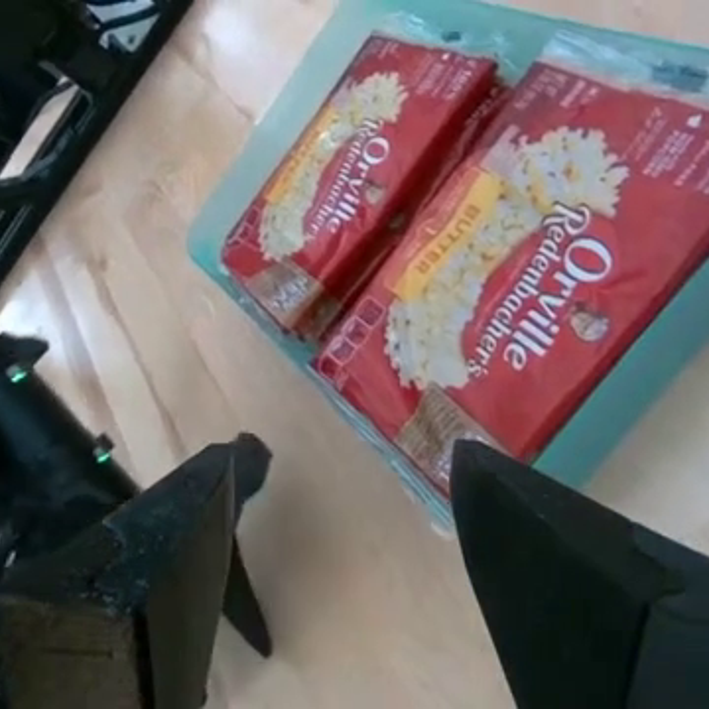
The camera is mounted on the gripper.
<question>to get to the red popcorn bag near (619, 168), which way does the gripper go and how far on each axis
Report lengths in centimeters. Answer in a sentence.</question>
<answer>For the tool tip to get to the red popcorn bag near (619, 168), move it 10.9 cm right, 4.0 cm up and 13.6 cm forward.</answer>
